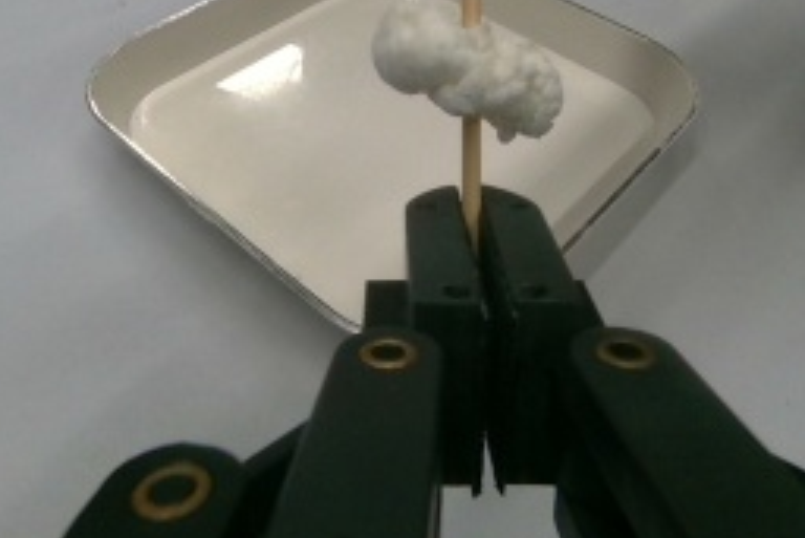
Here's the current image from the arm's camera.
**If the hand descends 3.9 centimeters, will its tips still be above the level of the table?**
Yep.

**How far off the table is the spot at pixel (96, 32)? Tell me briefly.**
Its height is 0.0 centimeters.

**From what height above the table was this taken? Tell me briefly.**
The camera is at 15.0 centimeters.

